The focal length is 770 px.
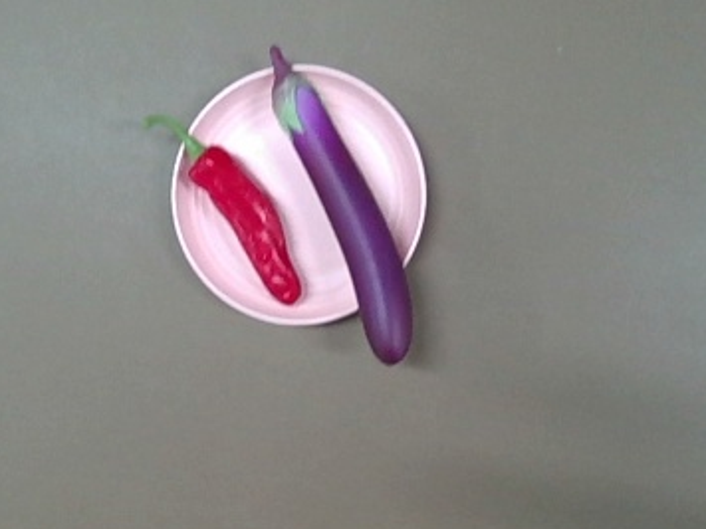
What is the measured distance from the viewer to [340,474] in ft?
2.059

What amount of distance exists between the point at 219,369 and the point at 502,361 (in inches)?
9.16

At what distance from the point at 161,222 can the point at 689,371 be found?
443 millimetres

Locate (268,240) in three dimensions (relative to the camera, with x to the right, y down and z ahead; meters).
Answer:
(-0.066, -0.017, 0.599)

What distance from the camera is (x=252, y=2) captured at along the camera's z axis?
2.066 feet

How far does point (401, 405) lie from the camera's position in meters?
0.625

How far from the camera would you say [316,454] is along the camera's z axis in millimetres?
629

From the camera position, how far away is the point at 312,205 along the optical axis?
2.034 ft

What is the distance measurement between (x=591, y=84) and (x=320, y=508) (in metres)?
0.404

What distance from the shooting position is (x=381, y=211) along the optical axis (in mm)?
583

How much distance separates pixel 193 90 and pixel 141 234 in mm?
124

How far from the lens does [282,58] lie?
1.970 ft

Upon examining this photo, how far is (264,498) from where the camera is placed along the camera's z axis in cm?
63.1

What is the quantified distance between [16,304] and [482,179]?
1.311 feet

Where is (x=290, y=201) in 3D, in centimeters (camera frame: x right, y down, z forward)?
(-5.0, -5.0, 62.1)

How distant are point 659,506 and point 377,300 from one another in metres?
0.293

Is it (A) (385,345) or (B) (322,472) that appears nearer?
(A) (385,345)

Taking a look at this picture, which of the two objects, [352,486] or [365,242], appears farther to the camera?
[352,486]

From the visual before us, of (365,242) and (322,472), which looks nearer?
(365,242)

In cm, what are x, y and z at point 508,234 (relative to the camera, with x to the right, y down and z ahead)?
(12.3, -2.3, 62.1)

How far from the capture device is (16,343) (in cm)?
64.0
